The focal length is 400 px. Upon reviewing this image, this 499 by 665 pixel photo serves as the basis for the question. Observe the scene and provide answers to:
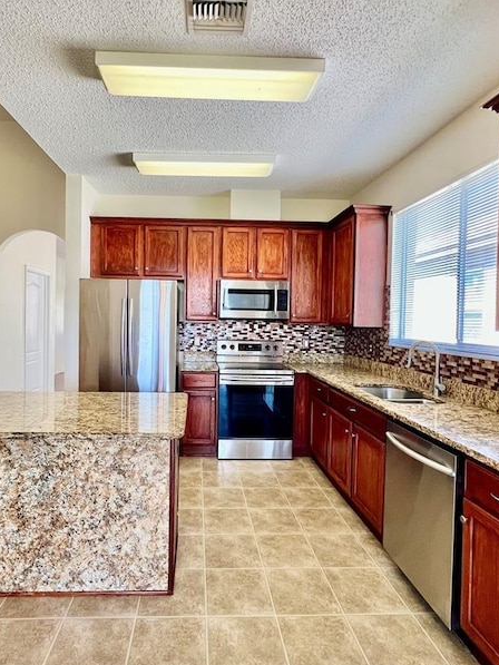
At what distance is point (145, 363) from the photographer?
3.80 m

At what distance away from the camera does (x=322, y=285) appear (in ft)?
14.9

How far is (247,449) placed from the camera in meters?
3.98

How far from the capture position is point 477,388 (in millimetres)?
2604

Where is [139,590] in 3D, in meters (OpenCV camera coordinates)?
(-0.57, 1.31, 1.98)

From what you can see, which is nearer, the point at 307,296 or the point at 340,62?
the point at 340,62

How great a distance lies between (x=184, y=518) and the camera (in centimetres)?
275

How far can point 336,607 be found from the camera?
2.00 meters

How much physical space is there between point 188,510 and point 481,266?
2586 millimetres

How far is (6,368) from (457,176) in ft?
17.1

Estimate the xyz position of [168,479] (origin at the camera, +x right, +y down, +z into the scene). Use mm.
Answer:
(-421, 749, 1995)

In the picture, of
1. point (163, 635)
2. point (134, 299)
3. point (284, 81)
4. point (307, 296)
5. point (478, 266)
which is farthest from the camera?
point (307, 296)

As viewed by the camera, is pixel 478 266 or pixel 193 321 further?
pixel 193 321

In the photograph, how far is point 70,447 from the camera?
1.92 meters

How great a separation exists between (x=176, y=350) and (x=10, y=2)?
2.79 meters

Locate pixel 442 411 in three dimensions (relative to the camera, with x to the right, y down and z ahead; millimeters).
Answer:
(1077, 448, 2377)

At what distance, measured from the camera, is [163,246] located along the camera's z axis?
425 centimetres

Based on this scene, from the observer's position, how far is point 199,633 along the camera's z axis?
1.76 metres

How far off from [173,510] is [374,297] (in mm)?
2743

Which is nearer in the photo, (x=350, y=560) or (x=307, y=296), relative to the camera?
(x=350, y=560)

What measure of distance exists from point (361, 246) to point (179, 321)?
6.28 ft

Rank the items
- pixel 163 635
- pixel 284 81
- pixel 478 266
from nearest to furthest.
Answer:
pixel 163 635 < pixel 284 81 < pixel 478 266

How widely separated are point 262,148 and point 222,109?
0.74 m
